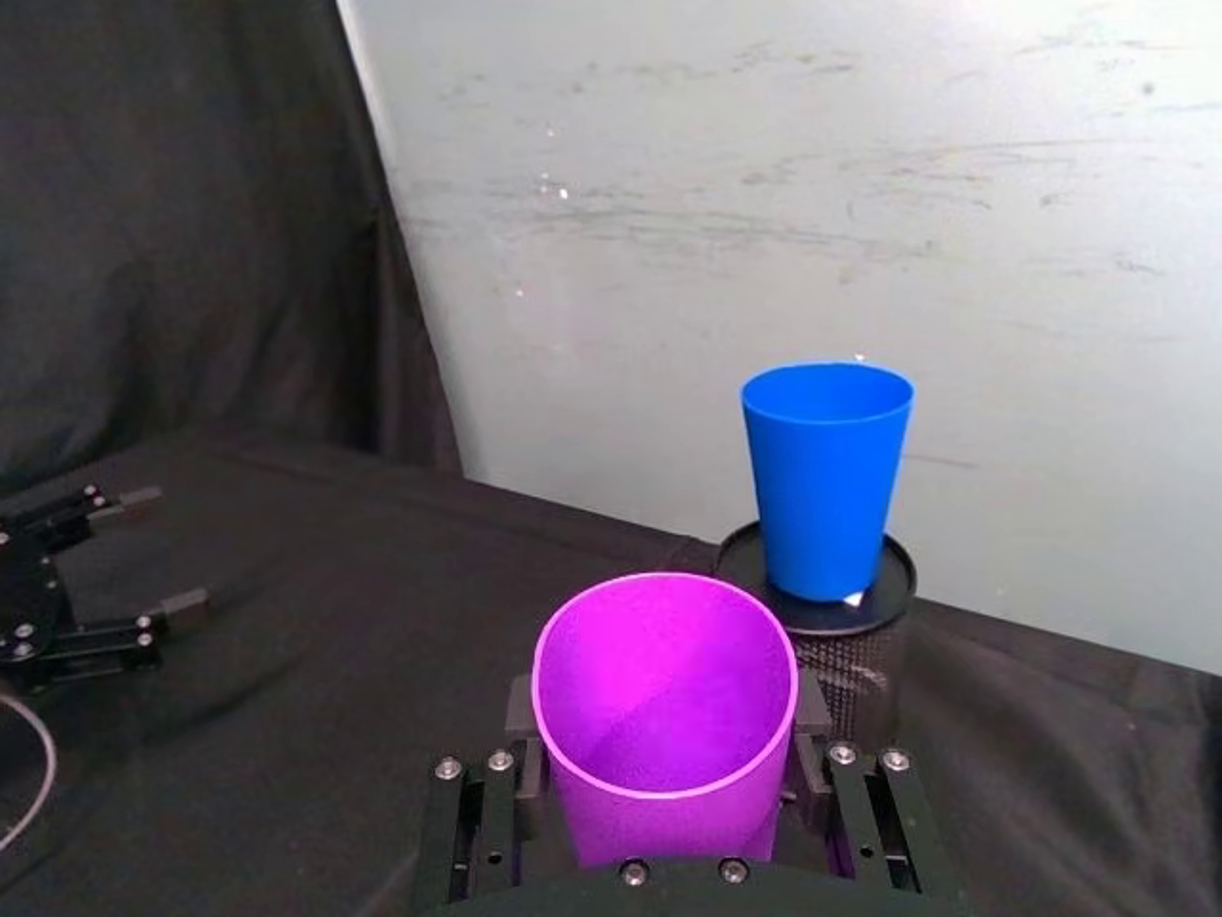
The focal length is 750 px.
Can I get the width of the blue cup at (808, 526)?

5.1 cm

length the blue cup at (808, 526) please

9.6 cm

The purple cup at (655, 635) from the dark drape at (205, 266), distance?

76.0 cm

